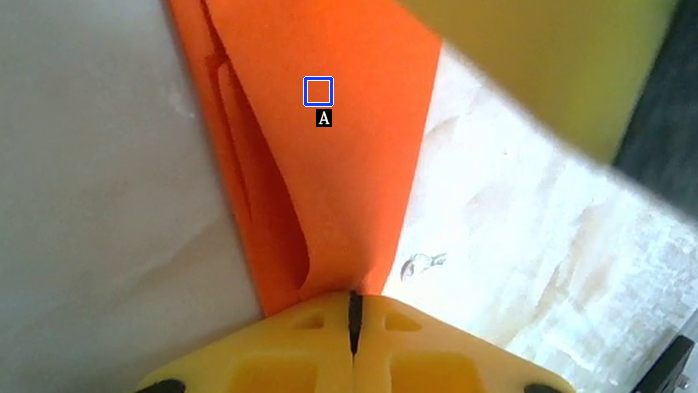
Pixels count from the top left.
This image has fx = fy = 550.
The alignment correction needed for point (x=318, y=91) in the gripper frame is 0.005 metres left and 0.045 metres up.
